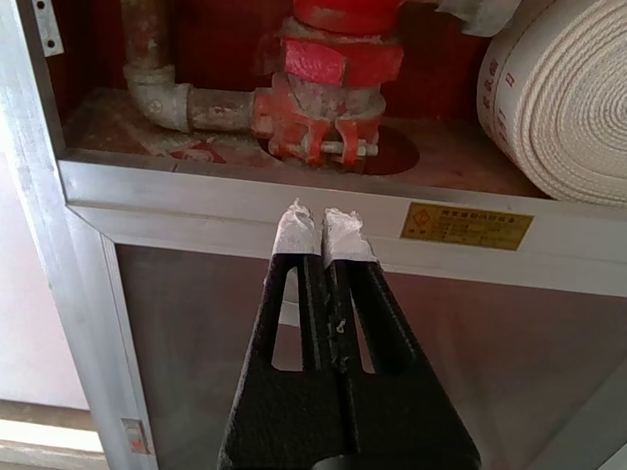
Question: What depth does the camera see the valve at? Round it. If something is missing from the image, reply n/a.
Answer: 0.34 m.

